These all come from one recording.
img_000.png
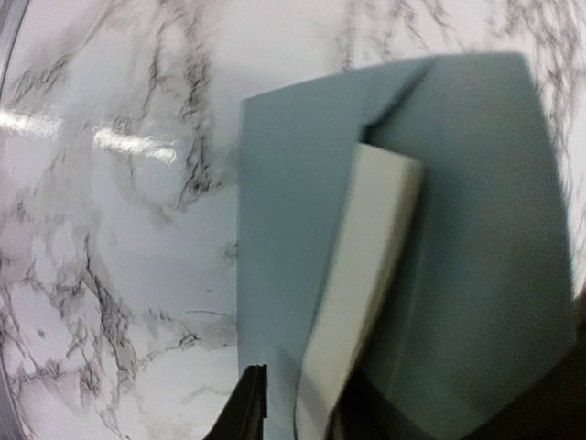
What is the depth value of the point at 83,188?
About 5.2 in.
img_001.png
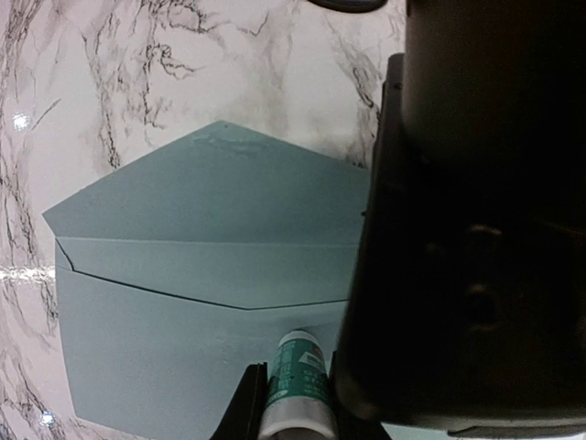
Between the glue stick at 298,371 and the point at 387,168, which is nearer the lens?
The point at 387,168.
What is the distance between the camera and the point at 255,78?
About 5.4 in.
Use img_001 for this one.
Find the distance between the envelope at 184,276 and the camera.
About 5.4 in.
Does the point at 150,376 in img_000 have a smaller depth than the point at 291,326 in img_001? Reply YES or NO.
NO.
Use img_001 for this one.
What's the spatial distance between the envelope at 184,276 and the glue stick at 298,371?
About 2.9 in.
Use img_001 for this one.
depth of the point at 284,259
About 5.3 in.
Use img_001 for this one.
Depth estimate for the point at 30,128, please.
About 5.8 in.
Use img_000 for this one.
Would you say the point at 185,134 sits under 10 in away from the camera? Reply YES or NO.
YES.
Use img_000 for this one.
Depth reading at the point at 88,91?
About 4.8 in.
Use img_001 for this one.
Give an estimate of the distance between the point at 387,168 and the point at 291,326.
About 3.9 in.
